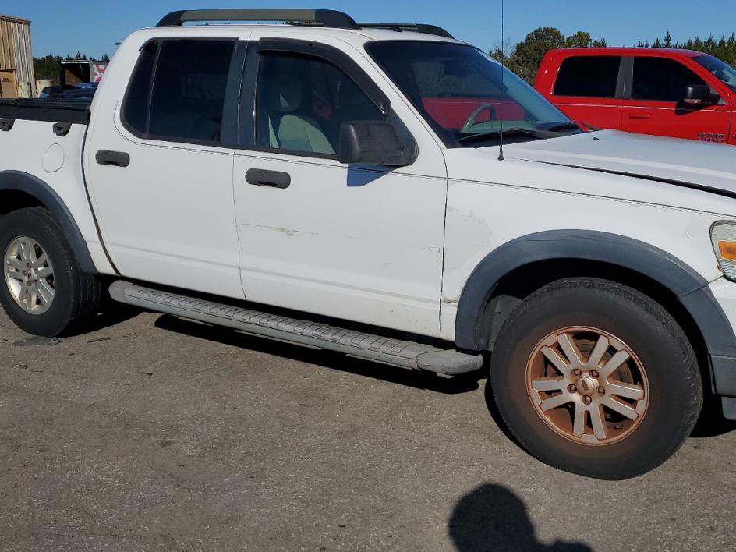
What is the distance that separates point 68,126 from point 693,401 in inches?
150

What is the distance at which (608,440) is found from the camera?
3572 mm

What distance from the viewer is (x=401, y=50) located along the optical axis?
435cm

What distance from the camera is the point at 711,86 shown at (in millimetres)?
9305

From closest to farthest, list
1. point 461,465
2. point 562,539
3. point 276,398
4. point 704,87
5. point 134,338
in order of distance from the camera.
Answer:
point 562,539, point 461,465, point 276,398, point 134,338, point 704,87

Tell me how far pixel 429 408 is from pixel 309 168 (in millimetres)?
1411

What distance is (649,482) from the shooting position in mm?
3632

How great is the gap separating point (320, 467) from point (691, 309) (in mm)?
1742

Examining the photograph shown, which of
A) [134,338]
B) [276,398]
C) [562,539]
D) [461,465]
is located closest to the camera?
[562,539]

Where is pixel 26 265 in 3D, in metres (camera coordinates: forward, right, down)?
(5.47, -2.16, -0.07)

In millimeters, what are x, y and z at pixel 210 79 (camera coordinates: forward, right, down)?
(4627, -850, -1064)

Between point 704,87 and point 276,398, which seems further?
point 704,87

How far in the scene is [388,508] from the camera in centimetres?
346

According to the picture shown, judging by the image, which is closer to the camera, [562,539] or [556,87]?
[562,539]

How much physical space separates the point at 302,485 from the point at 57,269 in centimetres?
247

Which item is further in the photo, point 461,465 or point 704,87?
point 704,87

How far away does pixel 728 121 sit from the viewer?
9174 millimetres

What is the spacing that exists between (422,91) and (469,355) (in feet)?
4.31

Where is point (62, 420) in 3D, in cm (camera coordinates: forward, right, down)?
(435, -154, 73)

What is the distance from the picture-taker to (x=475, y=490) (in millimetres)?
3585

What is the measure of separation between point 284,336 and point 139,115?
1579 mm

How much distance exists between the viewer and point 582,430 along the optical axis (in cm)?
364

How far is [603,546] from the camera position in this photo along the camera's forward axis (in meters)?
3.14
